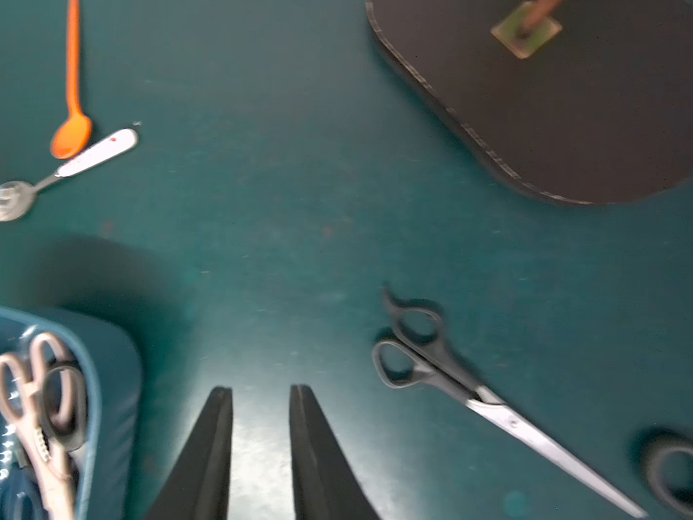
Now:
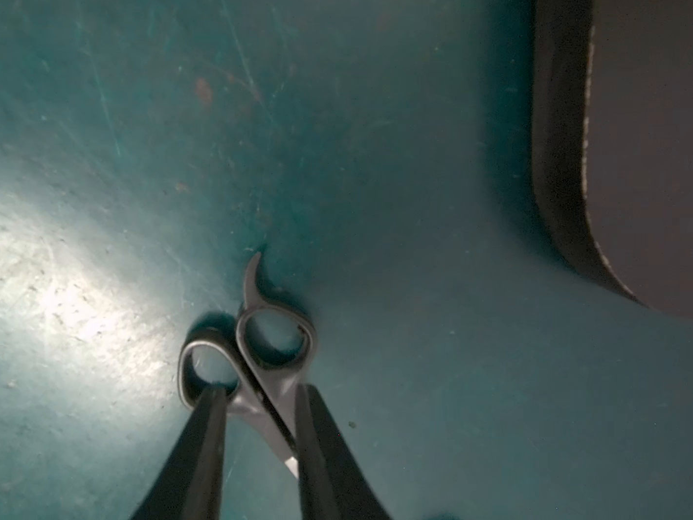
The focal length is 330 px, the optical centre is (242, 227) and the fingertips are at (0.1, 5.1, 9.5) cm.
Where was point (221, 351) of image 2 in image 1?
[391, 344]
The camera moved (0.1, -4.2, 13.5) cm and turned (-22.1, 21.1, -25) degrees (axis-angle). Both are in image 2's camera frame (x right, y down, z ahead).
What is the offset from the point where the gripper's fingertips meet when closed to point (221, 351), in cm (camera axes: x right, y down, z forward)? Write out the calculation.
Same point in image 1: (391, 344)
Lens distortion: small
Corrected for the turn = (391, 344) rotated by (22.1, -21.1, 25) degrees = (229, 231)
Disparity in y = 231 - 351 = -120 px
Pixels from centre = 231 - 227 = 4 px
Depth = (focal length * move down - pixels from centre * move ahead) / disparity = (330 * (-4.2) - 4 * 13.5) / (-120) = (-1386 - 54) / (-120) = -1440 / (-120) = 12.0 cm
Right of the camera ~ -0.8 cm
Down from the camera ~ 4.2 cm
From the fingertips = (right, down, depth) - fingertips = (-0.8, 4.2, 12.0) - (0.1, 5.1, 9.5) = (-0.9, -0.9, 2.5) cm
Between the fingers? no
